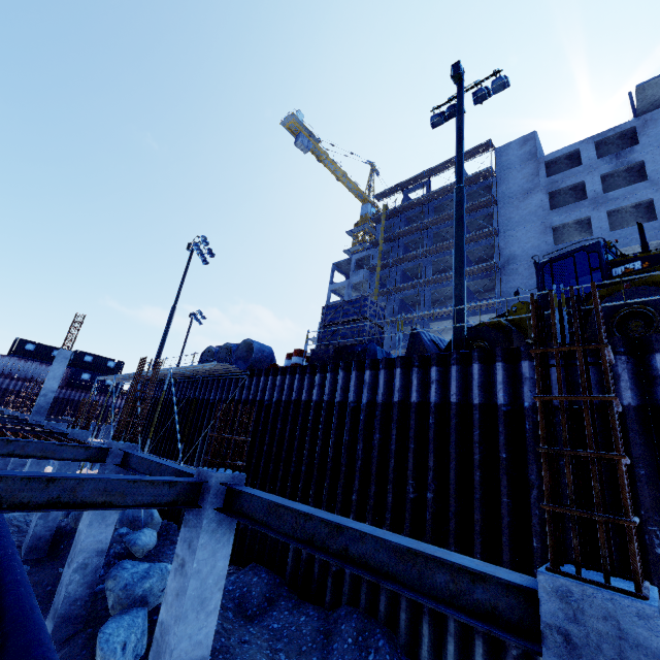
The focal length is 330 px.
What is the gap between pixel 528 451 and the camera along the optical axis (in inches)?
248

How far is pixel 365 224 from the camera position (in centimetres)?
6450

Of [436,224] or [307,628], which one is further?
[436,224]

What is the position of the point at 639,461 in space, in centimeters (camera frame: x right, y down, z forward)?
(494, 210, 526)

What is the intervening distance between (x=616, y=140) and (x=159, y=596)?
151 feet

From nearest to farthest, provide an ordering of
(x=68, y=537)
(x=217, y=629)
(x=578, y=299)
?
(x=217, y=629)
(x=578, y=299)
(x=68, y=537)

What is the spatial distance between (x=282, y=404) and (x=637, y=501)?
29.7ft

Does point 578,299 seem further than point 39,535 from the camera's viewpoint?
No

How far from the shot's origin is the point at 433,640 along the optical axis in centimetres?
633

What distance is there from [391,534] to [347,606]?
580cm

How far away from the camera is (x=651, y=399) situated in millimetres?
5520

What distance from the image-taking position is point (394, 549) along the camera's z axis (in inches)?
128

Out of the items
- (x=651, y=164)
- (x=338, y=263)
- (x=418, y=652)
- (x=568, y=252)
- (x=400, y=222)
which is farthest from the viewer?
(x=338, y=263)

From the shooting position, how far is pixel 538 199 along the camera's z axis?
32781mm

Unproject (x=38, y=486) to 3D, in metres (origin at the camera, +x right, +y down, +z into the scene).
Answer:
(-3.43, 1.84, 3.89)

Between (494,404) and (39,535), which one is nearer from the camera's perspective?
(494,404)

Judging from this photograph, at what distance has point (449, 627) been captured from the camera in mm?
6176

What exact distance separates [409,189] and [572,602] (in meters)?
49.2

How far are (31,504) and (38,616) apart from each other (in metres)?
3.99

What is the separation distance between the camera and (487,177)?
37.4 meters

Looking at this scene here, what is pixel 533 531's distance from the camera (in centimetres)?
584

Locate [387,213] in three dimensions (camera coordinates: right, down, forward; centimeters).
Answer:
(782, -1585, 4509)

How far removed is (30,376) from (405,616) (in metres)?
48.6
